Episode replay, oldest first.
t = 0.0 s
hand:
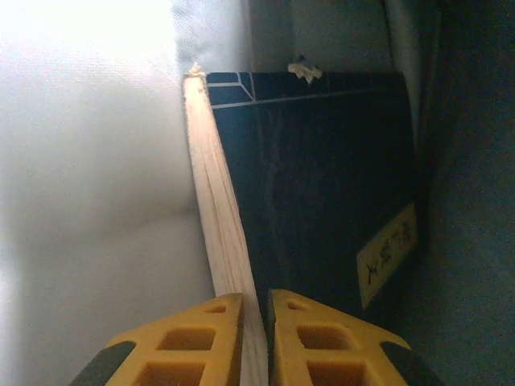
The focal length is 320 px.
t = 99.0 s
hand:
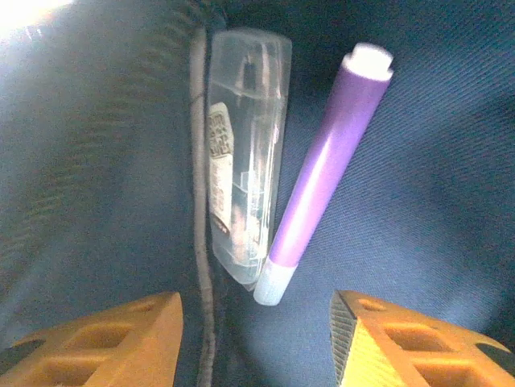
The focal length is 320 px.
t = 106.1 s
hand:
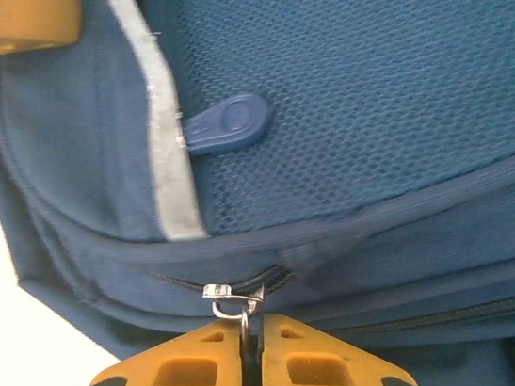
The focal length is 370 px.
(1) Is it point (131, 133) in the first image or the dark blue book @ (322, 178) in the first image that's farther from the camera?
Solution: The dark blue book @ (322, 178) in the first image sits farther back.
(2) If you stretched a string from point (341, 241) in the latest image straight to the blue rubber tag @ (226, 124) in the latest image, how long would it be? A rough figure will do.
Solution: roughly 0.04 m
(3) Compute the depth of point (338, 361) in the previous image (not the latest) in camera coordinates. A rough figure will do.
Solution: Estimated at 0.09 m.
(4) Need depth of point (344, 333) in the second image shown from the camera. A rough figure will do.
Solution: 0.08 m from the camera.
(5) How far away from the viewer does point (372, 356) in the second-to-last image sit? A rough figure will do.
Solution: Around 0.06 m.
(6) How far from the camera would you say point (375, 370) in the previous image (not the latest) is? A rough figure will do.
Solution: About 0.06 m.
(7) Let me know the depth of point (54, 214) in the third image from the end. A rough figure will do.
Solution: Approximately 0.08 m.
